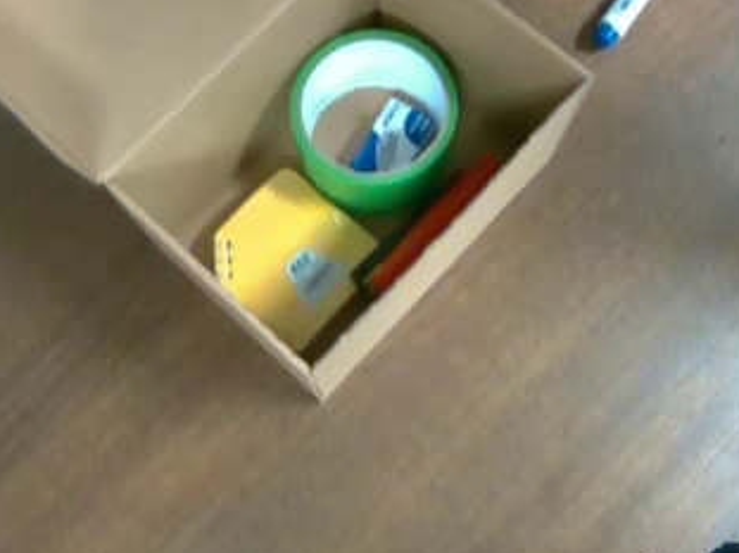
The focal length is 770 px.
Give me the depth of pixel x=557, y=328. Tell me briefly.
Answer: Pixel x=557, y=328 is at a depth of 43.3 cm.
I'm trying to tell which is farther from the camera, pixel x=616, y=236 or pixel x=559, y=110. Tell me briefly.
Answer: Between pixel x=616, y=236 and pixel x=559, y=110, the object deeper in the scene is pixel x=616, y=236.
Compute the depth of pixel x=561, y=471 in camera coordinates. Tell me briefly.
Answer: Pixel x=561, y=471 lies at roughly 41.3 cm from the camera.
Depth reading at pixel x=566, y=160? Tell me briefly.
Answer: From where the picture was taken, pixel x=566, y=160 is about 45.9 cm away.
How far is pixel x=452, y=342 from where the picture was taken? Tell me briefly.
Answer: The distance from the camera to pixel x=452, y=342 is 43.1 cm.
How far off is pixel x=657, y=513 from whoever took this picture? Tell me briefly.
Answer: Pixel x=657, y=513 lies at roughly 40.7 cm from the camera.
